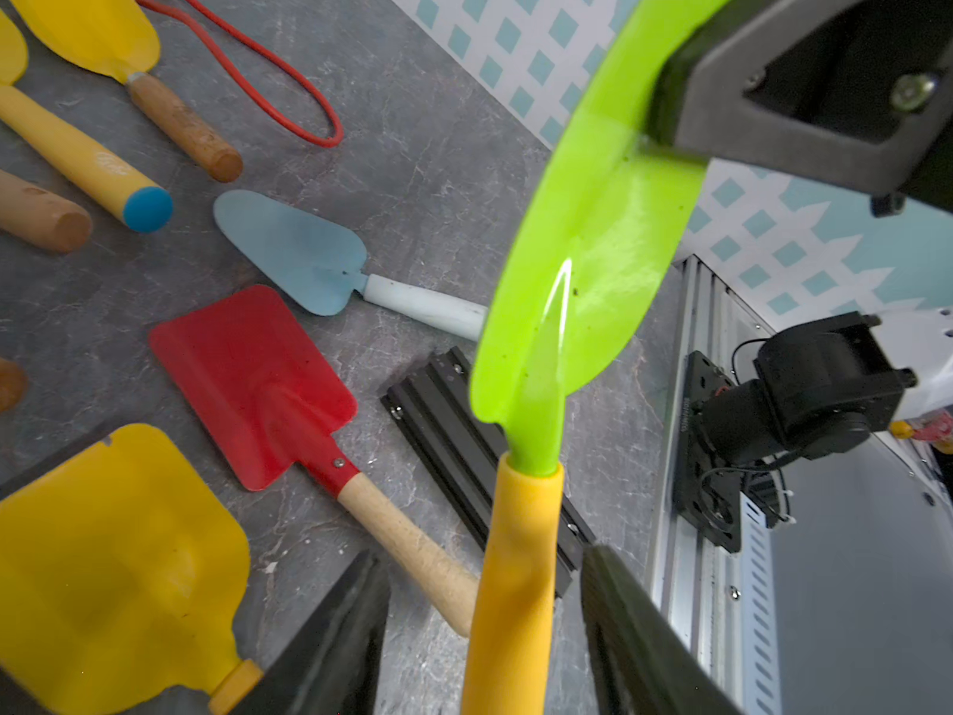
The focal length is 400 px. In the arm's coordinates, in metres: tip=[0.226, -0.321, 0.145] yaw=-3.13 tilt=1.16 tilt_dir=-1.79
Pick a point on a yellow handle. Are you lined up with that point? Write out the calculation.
Yellow handle: pixel (513, 588)
Where the gripper would land if lowered straight down: (478, 572)
Offset right in the image ~ 0.008 m
Offset up in the image ~ -0.003 m
Image right, in the arm's axes = (cos(yaw), sin(yaw)) = (cos(-3.13), sin(-3.13)) = (-1.000, -0.012)
Image up, in the arm's axes = (-sin(yaw), cos(yaw)) = (0.012, -1.000)
Move = offset right * image right + offset up * image up = 0.008 * (-1.000, -0.012) + (-0.003) * (0.012, -1.000) = (-0.008, 0.003) m
New position = tip + move = (0.226, -0.321) + (-0.008, 0.003) = (0.218, -0.318) m
Distance to move = sqrt((-0.008)**2 + 0.003**2) = 0.009 m
Lined up (within 0.02 m)? 0.009 < 0.02, so yes
